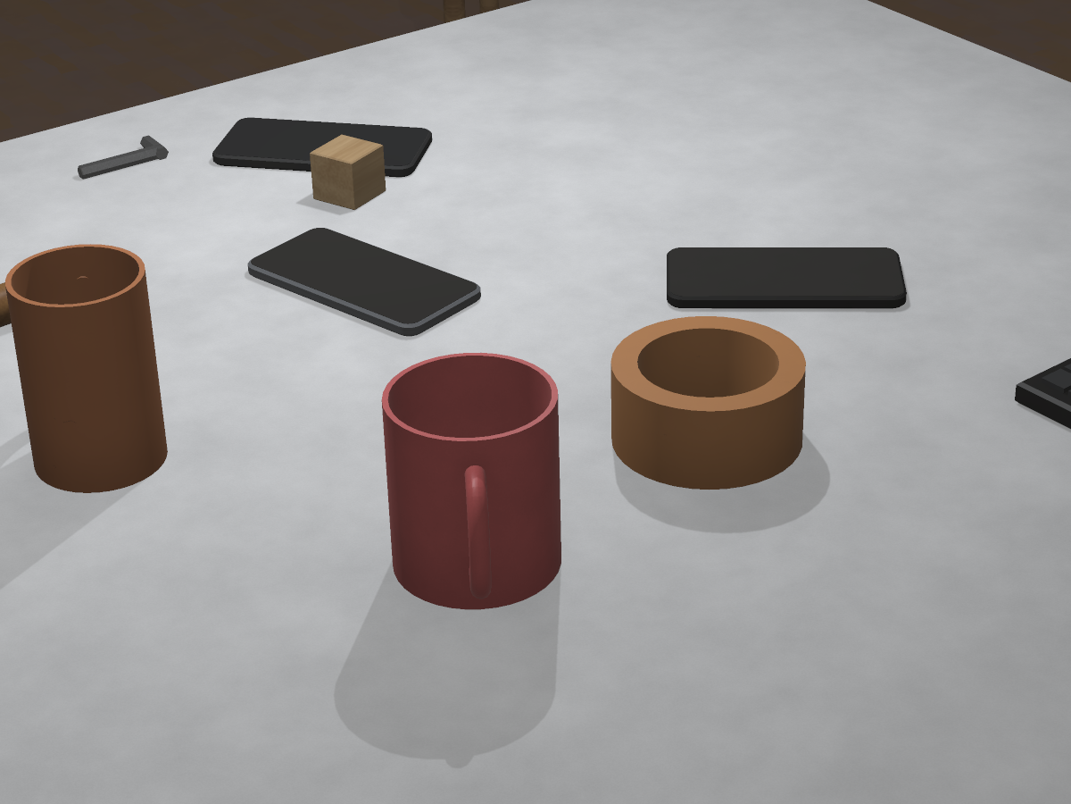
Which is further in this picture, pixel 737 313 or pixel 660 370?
pixel 737 313

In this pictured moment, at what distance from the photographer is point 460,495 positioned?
1070 mm

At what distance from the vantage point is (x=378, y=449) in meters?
1.235

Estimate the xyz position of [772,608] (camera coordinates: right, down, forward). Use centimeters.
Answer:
(11.5, 10.0, 109.8)

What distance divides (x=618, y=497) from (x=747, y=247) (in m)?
0.288

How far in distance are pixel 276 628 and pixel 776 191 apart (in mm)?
563

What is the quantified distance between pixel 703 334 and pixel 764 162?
33.5 centimetres

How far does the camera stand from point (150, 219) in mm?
1495

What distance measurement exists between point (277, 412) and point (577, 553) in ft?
0.730

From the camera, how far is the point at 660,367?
1248mm

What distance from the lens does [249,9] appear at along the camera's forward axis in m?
3.719

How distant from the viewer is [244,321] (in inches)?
53.85

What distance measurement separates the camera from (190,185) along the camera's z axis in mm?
1540

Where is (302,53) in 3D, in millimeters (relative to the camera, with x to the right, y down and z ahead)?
(-366, -547, 3545)

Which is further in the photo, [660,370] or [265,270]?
[265,270]

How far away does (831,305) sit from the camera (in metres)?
1.361
